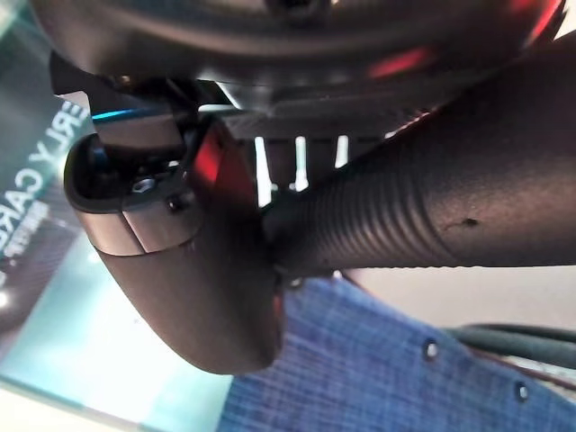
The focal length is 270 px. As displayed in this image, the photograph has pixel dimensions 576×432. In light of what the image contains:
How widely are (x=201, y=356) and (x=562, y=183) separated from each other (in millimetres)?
92

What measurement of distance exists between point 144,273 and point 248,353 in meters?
0.040

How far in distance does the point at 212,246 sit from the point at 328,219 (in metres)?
0.031

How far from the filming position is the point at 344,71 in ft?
0.162

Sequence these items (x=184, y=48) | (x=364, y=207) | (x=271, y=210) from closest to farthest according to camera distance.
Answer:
(x=184, y=48) < (x=364, y=207) < (x=271, y=210)

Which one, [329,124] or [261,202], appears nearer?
[329,124]

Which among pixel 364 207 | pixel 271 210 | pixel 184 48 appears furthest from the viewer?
pixel 271 210

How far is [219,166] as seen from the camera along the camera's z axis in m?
0.063

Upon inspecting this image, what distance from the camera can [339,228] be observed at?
7.0 cm

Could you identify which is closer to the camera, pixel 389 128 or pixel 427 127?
pixel 427 127

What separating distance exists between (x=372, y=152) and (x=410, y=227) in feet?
0.072

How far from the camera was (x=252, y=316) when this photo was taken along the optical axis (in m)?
0.079

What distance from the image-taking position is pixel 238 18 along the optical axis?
42 millimetres

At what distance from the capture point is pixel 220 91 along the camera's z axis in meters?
0.061

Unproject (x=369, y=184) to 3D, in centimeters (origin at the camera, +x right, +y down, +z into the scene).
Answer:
(1.9, -0.9, 6.3)

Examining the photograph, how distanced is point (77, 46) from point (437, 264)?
0.263ft

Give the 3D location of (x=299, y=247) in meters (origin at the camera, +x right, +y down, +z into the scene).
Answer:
(0.003, 0.007, 0.082)

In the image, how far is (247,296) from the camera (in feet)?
0.250

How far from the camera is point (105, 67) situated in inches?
1.86

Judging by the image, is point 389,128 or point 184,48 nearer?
point 184,48

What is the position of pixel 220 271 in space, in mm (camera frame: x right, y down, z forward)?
(-16, 11, 66)

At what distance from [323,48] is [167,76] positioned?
28 mm

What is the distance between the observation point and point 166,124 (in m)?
0.054
